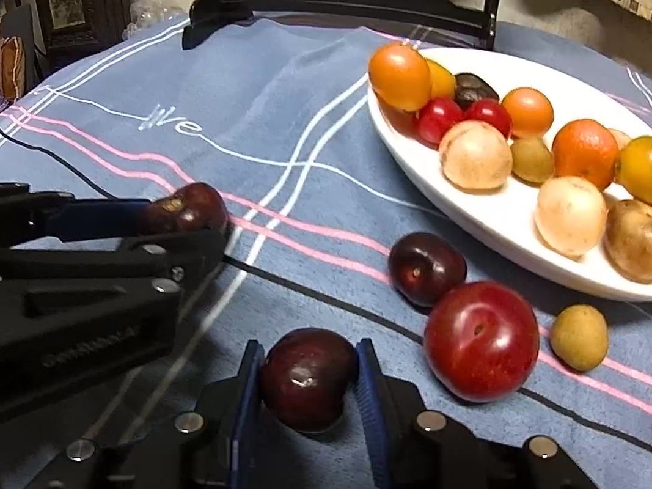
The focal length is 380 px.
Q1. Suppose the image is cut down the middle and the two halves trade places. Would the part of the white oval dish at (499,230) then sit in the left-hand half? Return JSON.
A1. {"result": "yes"}

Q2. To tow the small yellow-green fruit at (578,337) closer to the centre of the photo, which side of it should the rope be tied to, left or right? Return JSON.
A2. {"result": "left"}

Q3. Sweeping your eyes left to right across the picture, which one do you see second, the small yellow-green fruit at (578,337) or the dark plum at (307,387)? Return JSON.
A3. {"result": "the small yellow-green fruit"}

